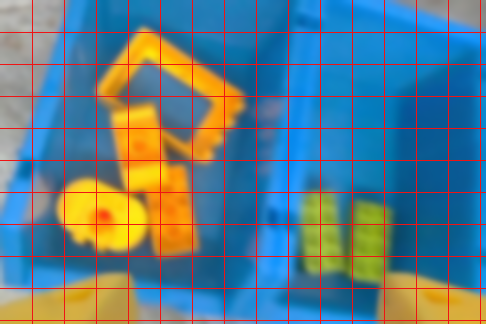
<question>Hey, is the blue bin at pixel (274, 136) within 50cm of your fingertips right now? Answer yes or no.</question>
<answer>yes</answer>
